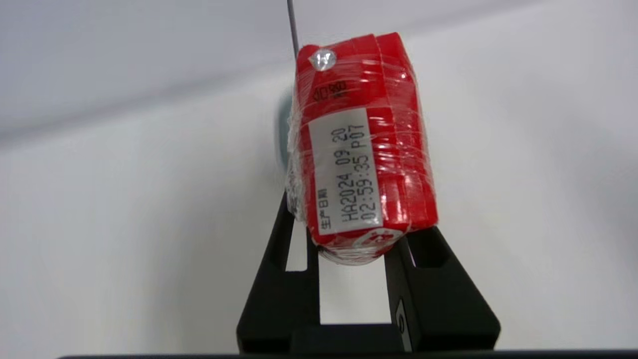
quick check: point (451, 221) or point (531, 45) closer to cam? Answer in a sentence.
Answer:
Point (451, 221) is closest.
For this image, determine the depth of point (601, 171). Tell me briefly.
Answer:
Close to 30.4 centimetres.
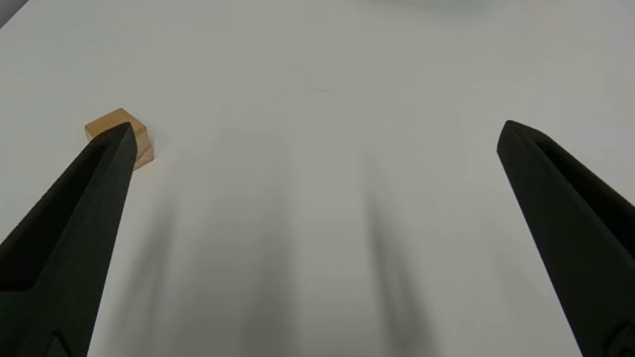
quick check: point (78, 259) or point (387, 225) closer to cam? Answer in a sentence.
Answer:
Point (78, 259) is closest.
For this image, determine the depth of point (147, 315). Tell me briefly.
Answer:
Close to 20.7 centimetres.
